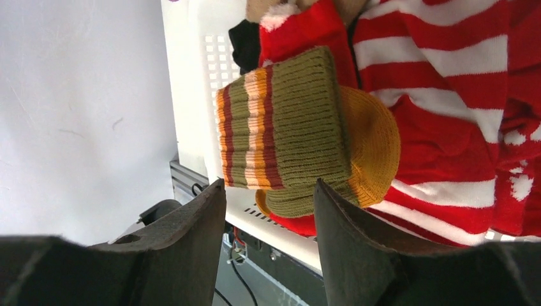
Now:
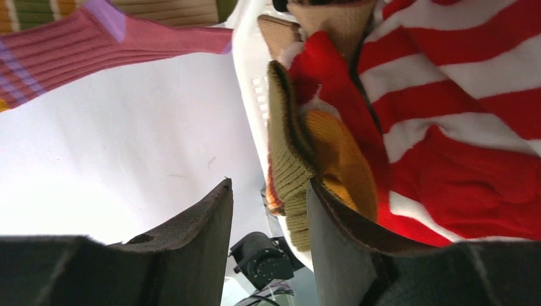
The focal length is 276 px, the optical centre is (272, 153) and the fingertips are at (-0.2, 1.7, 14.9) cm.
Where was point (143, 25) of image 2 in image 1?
out of view
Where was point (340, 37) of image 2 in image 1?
[344, 7]
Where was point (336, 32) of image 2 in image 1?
[341, 2]
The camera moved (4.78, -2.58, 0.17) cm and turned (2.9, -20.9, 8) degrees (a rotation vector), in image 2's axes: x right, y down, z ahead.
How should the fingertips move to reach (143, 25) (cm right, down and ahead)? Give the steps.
In image 1: out of view, so can't triangulate
Estimated depth: about 28.6 cm
Right of the camera: about -13.5 cm
Down from the camera: about -13.4 cm
From the fingertips = (right, down, depth) - fingertips = (-13.5, -13.4, 28.6) - (-0.2, 1.7, 14.9) = (-13.3, -15.1, 13.7) cm
Between the fingers? no
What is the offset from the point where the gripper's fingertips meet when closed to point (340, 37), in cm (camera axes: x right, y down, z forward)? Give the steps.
In image 1: (344, 7)
Lens distortion: small
Without the rotation = (344, 7) rotated by (-2.9, 20.9, -8) degrees = (439, -15)
Parallax in x = 439 - 340 = 99 px
Pixels from centre = 439 - 272 = 167 px
Depth = (focal length * move right - pixels from centre * move ahead) / parallax = (276 * 4.78 - 167 * 0.17) / 99 = (1319.28 - 28.39) / 99 = 1290.89 / 99 = 13.0 cm
Right of the camera = (x - centre x) * depth / focal length = (340 - 272) * 13.0 / 276 = 3.2 cm
Down from the camera = (y - centre y) * depth / focal length = (37 - 153) * 13.0 / 276 = -5.5 cm
From the fingertips = (right, down, depth) - fingertips = (3.2, -5.5, 13.0) - (-0.2, 1.7, 14.9) = (3.4, -7.2, -1.9) cm
Between the fingers? no
